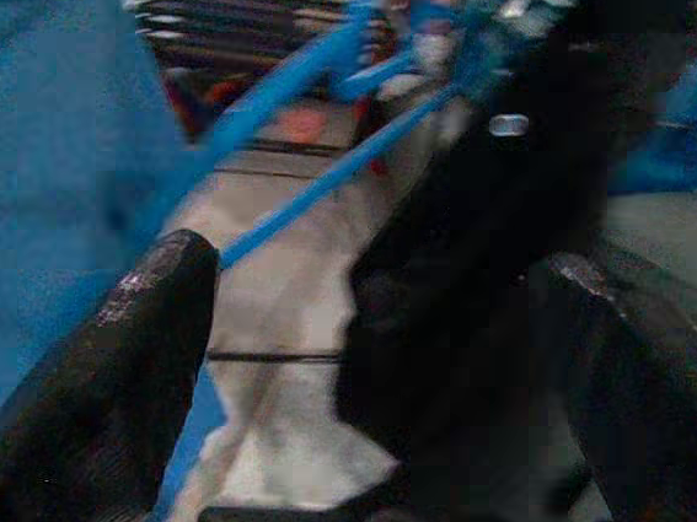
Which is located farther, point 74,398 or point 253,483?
point 253,483

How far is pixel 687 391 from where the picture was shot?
0.217 feet

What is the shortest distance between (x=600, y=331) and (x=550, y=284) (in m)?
0.02

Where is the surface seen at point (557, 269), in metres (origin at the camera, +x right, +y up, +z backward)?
(0.040, -0.002, -0.096)

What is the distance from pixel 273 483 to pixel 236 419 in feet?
0.41

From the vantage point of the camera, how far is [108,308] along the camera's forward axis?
0.07m

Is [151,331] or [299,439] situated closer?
[151,331]

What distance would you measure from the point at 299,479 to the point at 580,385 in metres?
0.82

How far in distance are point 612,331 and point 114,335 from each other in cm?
7.4

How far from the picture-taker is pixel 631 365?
75mm

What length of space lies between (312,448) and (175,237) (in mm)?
837

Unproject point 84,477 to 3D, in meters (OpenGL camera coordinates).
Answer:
(-0.033, -0.027, -0.062)

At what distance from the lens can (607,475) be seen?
79 millimetres

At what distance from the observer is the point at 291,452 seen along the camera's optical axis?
852 millimetres

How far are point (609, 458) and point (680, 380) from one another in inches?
0.78

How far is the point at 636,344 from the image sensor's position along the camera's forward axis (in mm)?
75

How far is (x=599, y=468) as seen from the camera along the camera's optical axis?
0.268 ft

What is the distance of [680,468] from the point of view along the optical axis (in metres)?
0.07

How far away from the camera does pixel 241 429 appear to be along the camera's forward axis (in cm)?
86.1

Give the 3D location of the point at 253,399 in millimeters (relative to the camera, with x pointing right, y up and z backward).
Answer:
(-172, -250, -907)

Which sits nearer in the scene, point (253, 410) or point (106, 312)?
point (106, 312)
